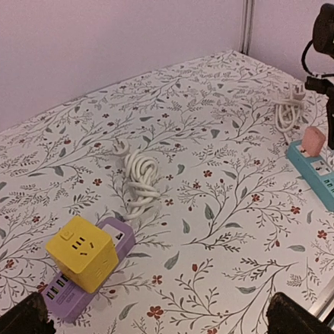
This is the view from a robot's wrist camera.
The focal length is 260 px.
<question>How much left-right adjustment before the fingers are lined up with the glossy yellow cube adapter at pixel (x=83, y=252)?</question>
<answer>79 millimeters left.</answer>
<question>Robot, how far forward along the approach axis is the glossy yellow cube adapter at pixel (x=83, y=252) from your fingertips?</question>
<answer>146 millimeters.</answer>
